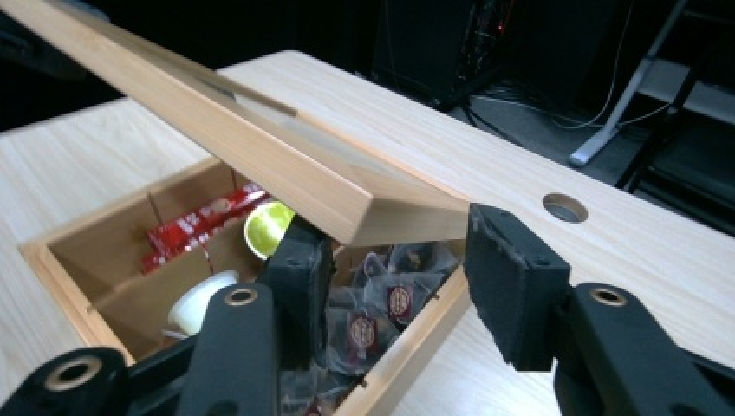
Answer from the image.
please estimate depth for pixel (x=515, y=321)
0.072 metres
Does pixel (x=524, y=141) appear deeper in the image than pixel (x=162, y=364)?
yes
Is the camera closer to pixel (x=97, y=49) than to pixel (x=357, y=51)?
yes
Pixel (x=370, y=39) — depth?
1.758 metres
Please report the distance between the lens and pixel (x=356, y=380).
0.228 metres
